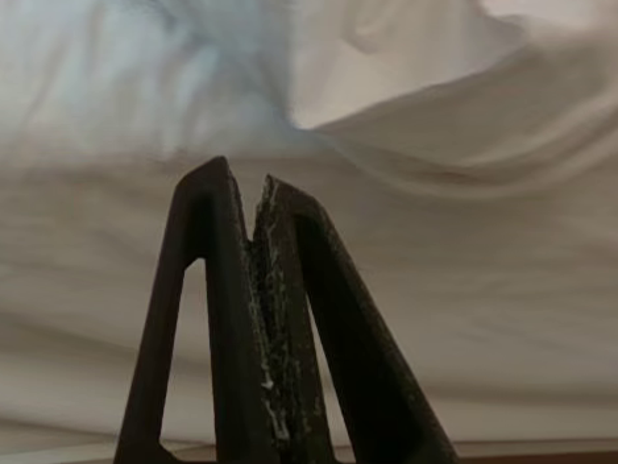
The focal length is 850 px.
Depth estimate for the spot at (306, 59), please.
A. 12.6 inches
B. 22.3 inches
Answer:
A
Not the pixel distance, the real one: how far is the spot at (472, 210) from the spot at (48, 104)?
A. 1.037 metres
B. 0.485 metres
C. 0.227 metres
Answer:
C
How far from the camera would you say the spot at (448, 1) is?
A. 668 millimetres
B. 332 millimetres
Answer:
B
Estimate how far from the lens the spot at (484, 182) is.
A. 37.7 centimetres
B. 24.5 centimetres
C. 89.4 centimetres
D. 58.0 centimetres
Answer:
A
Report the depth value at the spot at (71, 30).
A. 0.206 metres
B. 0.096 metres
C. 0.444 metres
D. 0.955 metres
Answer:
C
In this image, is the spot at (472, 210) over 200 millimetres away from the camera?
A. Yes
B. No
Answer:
A
